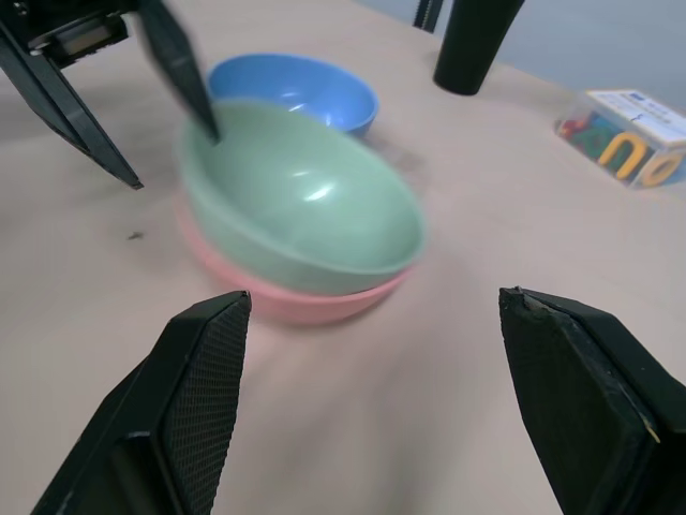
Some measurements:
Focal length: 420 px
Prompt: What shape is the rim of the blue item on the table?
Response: Round

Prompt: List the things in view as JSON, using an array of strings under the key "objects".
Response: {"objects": ["green bowl", "pink bowl", "blue bowl", "clear box with colourful letter or number shapes", "dark cylindrical object", "black gripper fingers", "second black gripper", "table"]}

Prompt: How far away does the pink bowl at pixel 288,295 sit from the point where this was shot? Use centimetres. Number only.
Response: 19.4

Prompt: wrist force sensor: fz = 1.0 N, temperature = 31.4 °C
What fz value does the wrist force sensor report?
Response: The wrist force sensor reports an fz of 1.0 N.

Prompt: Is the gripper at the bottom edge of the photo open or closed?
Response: Open

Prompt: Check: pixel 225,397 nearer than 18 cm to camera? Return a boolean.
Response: true

